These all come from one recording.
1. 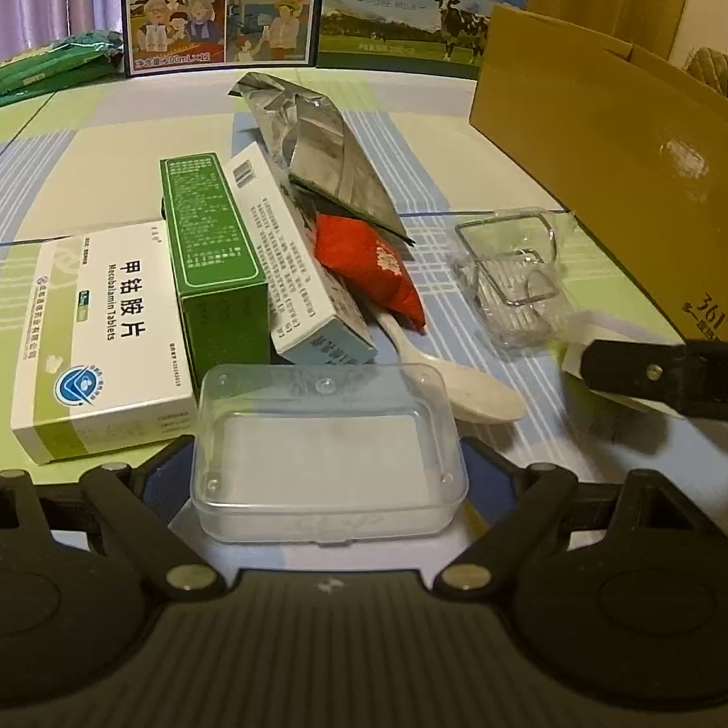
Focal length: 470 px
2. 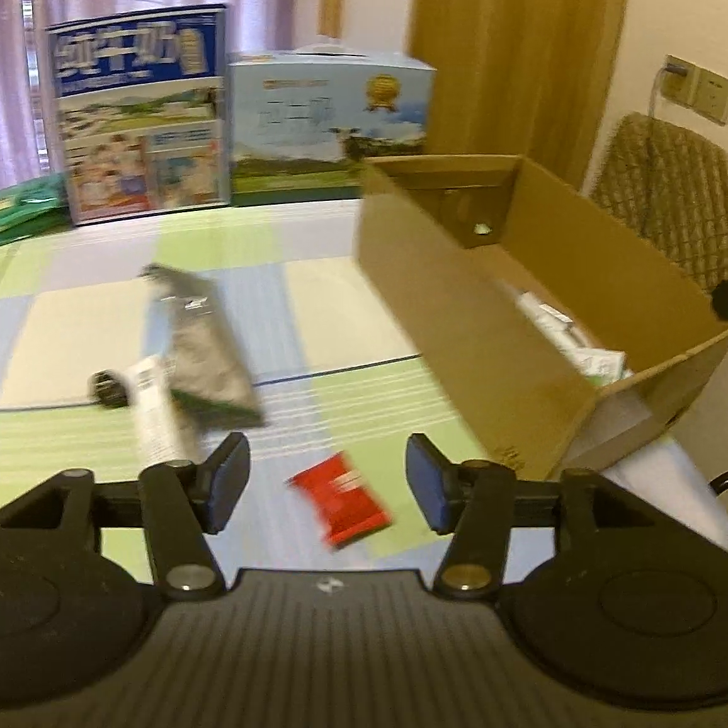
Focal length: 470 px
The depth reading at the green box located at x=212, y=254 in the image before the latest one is 16.4 centimetres.
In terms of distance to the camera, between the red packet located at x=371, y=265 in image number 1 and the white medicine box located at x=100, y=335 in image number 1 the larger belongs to the red packet.
